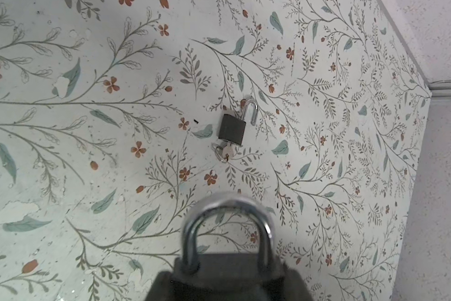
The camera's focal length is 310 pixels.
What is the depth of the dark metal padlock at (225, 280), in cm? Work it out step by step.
True size ≈ 3.1 cm
Opposite edges: (173, 283), (283, 278)
Apparent size = √((283 − 173)² + (283 − 278)²) = 110 px
Distance = focal length × true size / apparent size = 310 × 3.1 / 110 = 8.7 cm
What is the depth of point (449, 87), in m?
0.766
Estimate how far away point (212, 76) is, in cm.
35.2
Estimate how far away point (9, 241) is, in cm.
23.6
